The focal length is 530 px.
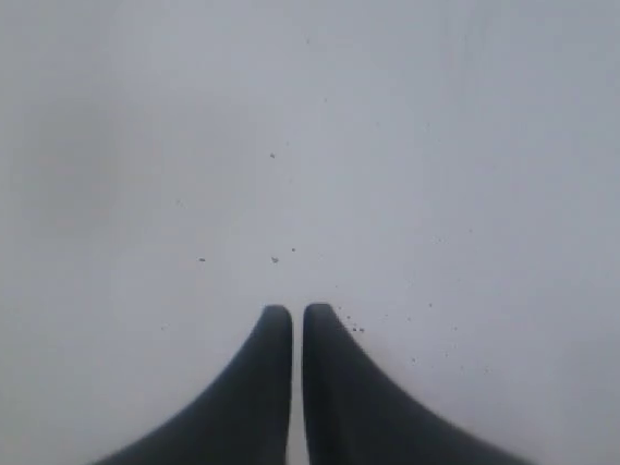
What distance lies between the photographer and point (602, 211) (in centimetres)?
36.1

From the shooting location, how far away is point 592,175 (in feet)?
1.187

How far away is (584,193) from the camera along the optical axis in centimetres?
36.0

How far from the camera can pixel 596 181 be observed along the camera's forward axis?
36.2cm

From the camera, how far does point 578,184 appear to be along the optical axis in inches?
14.19
